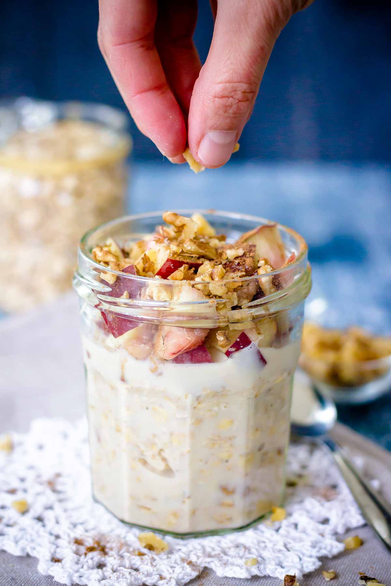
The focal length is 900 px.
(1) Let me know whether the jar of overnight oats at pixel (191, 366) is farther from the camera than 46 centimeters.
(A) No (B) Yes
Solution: (A)
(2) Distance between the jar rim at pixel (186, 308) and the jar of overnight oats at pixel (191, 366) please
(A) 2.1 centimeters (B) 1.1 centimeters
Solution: (A)
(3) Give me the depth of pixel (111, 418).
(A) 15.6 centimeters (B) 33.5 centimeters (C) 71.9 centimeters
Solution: (B)
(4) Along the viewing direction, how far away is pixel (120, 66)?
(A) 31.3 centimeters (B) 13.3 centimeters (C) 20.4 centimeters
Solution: (A)
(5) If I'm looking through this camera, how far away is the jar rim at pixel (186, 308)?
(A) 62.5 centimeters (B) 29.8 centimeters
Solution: (B)
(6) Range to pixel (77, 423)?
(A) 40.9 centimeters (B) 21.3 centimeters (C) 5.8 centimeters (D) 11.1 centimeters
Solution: (A)
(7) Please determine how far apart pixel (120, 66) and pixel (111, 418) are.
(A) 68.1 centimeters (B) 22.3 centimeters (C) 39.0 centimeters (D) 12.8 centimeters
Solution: (D)
